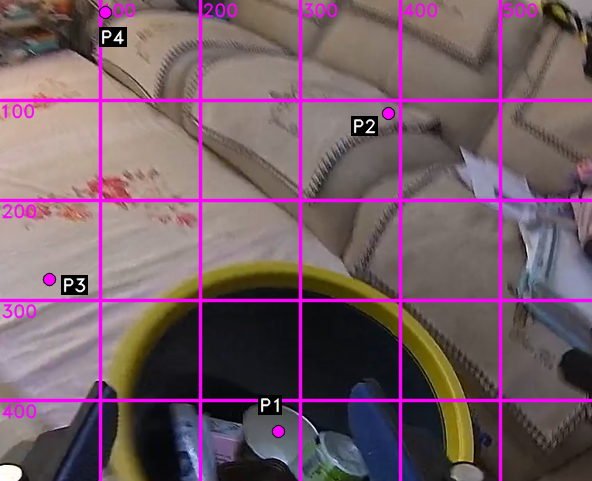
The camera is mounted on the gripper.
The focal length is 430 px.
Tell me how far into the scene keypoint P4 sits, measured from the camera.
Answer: approximately 157.3cm
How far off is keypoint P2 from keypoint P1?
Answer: approximately 96.7cm
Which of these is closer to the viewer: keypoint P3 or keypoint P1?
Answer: keypoint P1
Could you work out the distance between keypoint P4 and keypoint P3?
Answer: approximately 138.7cm
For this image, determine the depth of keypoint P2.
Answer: approximately 113.2cm
